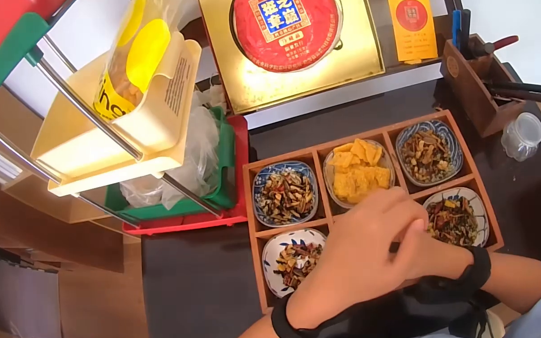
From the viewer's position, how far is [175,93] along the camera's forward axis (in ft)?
0.94

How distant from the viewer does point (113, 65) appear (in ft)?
0.80

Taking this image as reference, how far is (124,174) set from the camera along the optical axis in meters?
0.28

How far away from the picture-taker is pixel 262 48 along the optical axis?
430 millimetres

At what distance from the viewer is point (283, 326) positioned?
0.750 feet

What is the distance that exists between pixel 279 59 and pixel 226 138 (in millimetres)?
158

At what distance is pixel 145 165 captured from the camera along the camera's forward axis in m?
0.27

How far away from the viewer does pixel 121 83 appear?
248mm

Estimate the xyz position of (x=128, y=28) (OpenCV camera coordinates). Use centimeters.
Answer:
(-14.9, -13.4, 22.7)

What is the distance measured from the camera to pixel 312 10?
15.39 inches

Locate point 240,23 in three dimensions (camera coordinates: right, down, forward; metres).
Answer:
(-0.055, -0.239, 0.412)

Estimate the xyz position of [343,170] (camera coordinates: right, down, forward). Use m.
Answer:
(0.095, 0.003, 0.354)

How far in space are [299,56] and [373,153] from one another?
0.669 ft

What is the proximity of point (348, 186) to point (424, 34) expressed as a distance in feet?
1.14

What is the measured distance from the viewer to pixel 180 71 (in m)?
0.31

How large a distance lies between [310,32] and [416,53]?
22.0 cm
